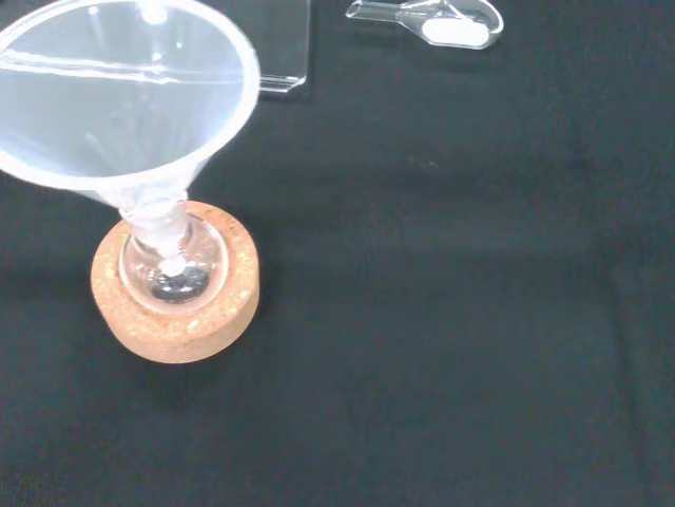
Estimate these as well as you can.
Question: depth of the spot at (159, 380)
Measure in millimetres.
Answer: 319

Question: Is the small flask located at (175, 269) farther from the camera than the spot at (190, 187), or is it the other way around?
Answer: spot at (190, 187)

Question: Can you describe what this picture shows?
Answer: A clear funnel sits in a small round-bottomed glass vessel on a cork ring, with another small glass vessel lying nearby on a dark cloth.

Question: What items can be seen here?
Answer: Funnel, cork ring, two glass vessels, clear tray-like item, dark cloth

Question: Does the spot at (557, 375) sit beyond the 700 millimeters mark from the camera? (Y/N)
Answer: N

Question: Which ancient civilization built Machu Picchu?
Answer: The Inca

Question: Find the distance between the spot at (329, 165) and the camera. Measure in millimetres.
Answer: 392

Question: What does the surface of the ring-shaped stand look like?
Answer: Speckled, light brown cork

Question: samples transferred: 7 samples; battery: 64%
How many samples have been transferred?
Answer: 7 samples

